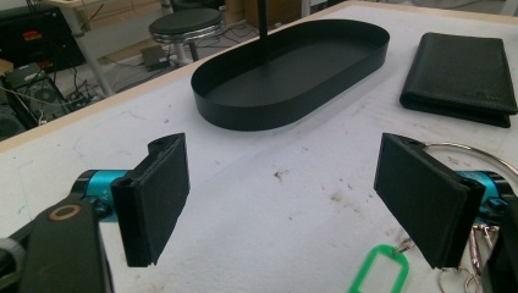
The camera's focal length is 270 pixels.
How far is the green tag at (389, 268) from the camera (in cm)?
15.8
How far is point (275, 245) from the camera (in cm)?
17.6
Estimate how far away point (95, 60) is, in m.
1.486
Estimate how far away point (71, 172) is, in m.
0.254
